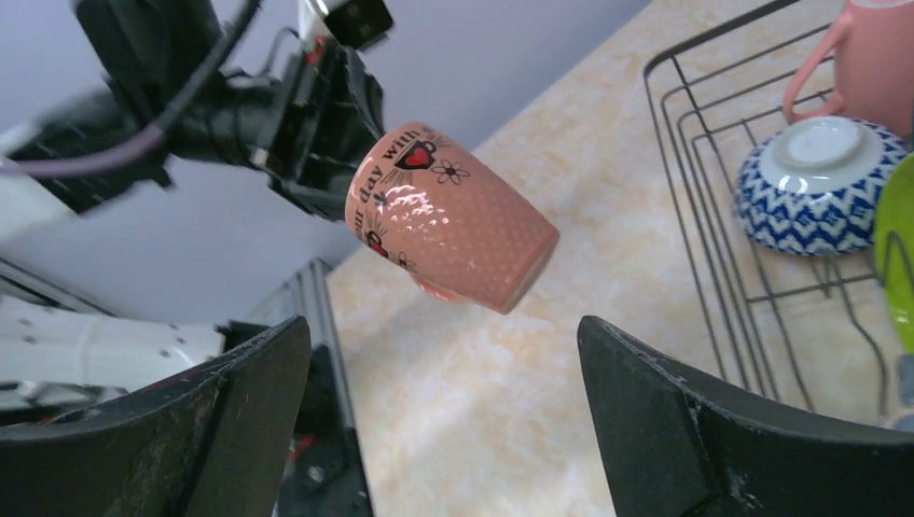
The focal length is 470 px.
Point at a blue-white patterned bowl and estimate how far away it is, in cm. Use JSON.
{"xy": [814, 175], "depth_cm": 31.2}
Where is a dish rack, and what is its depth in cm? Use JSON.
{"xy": [763, 288], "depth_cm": 36.0}
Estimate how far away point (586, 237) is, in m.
0.49
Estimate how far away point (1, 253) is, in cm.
63.6
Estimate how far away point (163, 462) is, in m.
0.07
